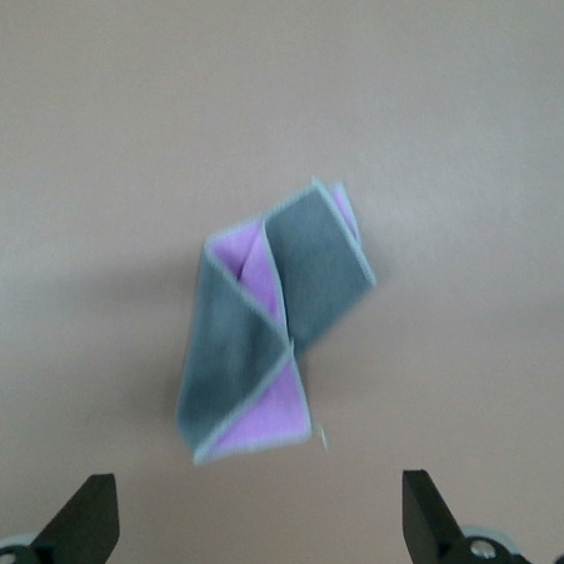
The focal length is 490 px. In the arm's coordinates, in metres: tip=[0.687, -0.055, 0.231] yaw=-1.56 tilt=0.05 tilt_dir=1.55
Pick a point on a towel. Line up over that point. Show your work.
Towel: at (268, 325)
Spot straight below the gripper: (292, 343)
Offset right in the image ≈ -0.019 m
Offset up in the image ≈ 0.014 m
Image right, in the arm's axes = (cos(yaw), sin(yaw)) = (cos(-1.56), sin(-1.56)) = (0.011, -1.000)
Image up, in the arm's axes = (-sin(yaw), cos(yaw)) = (1.000, 0.011)
Move = offset right * image right + offset up * image up = -0.019 * (0.011, -1.000) + 0.014 * (1.000, 0.011) = (0.014, 0.019) m
Goal = tip + move = (0.687, -0.055) + (0.014, 0.019) = (0.701, -0.036) m
Distance to move = sqrt(0.014^2 + 0.019^2) = 0.024 m
Already lined up (within 0.02 m)? 0.024 >= 0.02, so no
